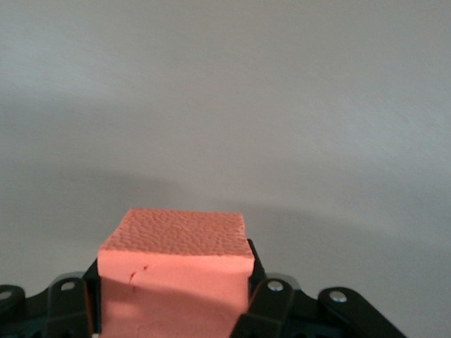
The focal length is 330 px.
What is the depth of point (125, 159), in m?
0.283
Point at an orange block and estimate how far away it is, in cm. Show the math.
Location: (175, 267)
Endpoints: (101, 276), (249, 276)
Span in pixels = 249 - 101 = 148 px
Real span ≈ 5.4 cm
Distance = focal length * real span / span in pixels = 330 * 5.4 / 148 = 12.0 cm
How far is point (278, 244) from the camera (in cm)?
27.6
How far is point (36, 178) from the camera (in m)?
0.290
